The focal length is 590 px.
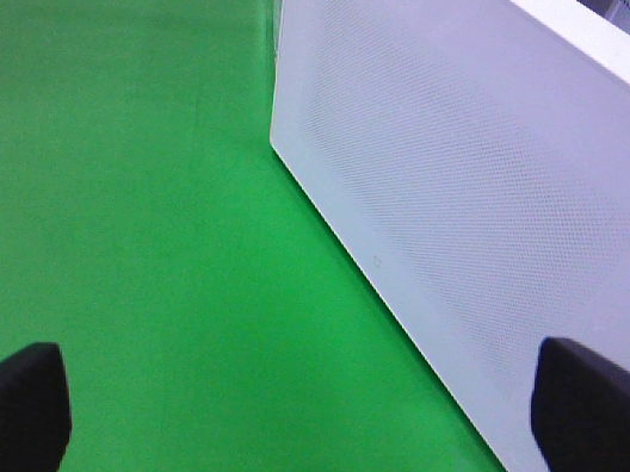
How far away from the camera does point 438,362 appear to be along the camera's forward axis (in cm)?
37.4

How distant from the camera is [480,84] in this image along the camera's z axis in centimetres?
26.1

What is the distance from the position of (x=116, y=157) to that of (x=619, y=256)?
0.421 metres

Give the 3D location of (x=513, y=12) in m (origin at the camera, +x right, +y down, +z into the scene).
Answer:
(0.077, -0.087, 0.232)

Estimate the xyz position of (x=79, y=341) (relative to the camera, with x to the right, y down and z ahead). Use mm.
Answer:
(-158, 71, 396)

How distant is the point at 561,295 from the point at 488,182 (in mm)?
59

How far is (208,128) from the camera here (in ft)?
1.827

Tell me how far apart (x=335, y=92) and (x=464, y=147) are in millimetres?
125

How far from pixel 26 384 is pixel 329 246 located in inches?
14.76

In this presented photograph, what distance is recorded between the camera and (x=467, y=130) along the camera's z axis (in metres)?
0.278

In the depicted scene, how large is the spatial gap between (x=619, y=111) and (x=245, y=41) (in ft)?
1.730

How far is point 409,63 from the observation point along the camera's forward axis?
30.1cm

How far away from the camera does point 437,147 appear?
0.991 feet

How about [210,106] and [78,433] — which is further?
[210,106]

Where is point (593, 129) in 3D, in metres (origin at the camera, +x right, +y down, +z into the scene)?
(0.100, -0.039, 0.216)

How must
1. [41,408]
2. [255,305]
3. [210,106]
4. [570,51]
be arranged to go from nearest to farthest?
[41,408]
[570,51]
[255,305]
[210,106]

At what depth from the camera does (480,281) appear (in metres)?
0.306

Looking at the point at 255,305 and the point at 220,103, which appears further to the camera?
the point at 220,103

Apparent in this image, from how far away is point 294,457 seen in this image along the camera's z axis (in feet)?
1.169

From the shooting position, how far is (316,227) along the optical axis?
1.587 ft

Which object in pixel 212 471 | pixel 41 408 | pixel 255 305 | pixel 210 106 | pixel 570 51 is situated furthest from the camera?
pixel 210 106

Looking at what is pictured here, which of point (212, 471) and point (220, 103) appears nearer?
point (212, 471)

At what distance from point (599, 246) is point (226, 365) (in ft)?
0.814
